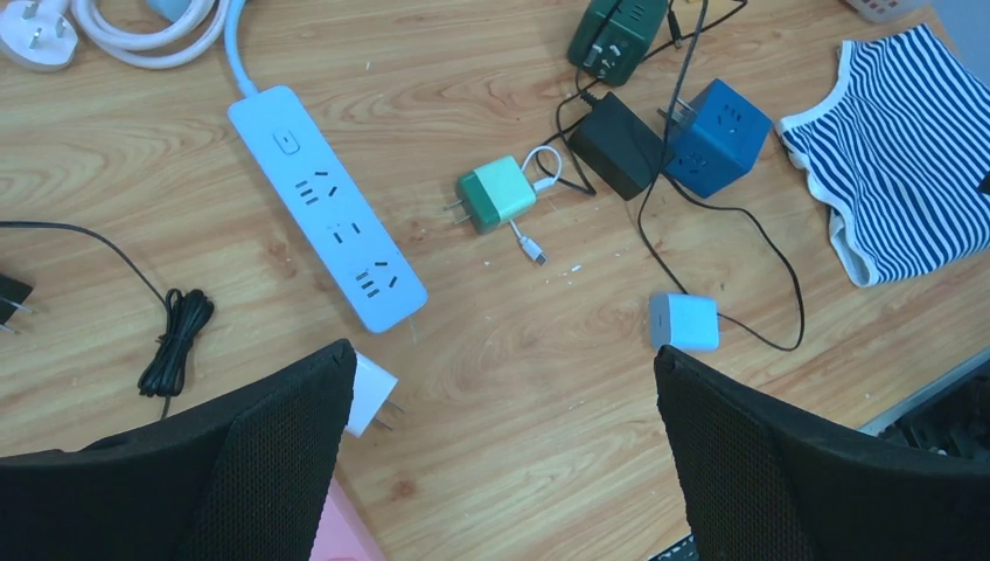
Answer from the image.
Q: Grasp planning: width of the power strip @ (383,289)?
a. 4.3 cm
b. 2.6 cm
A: a. 4.3 cm
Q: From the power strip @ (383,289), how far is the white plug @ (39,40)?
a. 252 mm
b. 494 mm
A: a. 252 mm
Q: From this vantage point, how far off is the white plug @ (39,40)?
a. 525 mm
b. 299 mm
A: b. 299 mm
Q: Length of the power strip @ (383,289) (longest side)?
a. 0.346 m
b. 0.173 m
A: b. 0.173 m
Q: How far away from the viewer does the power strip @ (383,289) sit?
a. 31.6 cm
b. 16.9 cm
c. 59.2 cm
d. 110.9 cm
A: a. 31.6 cm
